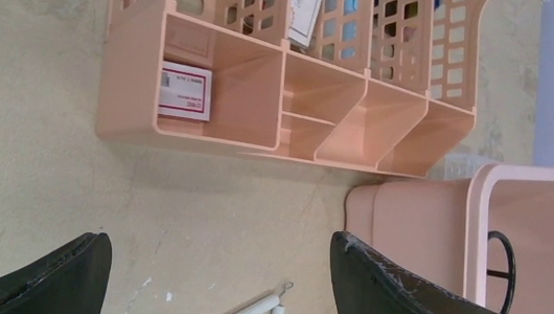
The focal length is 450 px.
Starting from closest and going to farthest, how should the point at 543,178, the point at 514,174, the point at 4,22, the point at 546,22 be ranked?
the point at 4,22 → the point at 514,174 → the point at 543,178 → the point at 546,22

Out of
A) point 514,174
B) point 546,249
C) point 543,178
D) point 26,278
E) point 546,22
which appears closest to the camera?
point 26,278

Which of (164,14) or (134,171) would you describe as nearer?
(164,14)

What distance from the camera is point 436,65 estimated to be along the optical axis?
47.4 cm

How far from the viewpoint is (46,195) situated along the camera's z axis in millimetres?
266

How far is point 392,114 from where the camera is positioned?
1.313ft

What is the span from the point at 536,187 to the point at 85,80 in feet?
1.43

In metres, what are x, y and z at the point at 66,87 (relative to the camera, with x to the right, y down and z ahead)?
(-0.133, -0.044, 0.275)

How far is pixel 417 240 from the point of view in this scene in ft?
1.21

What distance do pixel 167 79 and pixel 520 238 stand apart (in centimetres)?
40.4

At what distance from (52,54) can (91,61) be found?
0.02 meters

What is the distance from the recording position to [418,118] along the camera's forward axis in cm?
38.2

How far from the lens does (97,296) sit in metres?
0.13

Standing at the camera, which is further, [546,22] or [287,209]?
[546,22]

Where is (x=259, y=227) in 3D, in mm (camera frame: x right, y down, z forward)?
(-15, 59, 376)

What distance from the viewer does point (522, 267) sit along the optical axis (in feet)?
1.60

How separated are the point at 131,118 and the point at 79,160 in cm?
6.4

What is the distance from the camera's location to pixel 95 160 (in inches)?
11.27

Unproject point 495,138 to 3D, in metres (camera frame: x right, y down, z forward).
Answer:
(0.309, -0.026, 0.660)

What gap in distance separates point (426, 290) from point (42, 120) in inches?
9.79

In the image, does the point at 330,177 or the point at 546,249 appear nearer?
the point at 330,177

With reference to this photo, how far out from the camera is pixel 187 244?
33.1cm

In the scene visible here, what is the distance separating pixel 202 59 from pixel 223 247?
14.6 centimetres
